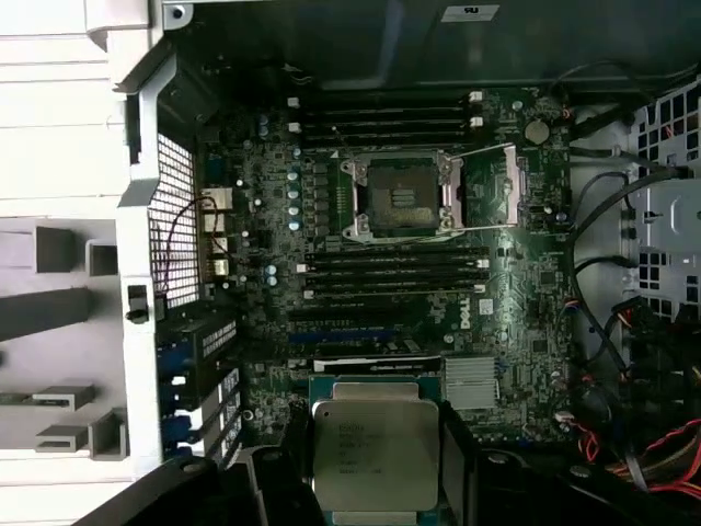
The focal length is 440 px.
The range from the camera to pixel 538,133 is 358 mm.
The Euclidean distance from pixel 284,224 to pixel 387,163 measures 100 mm.
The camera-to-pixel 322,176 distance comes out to 362 mm.
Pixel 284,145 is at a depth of 363 mm.
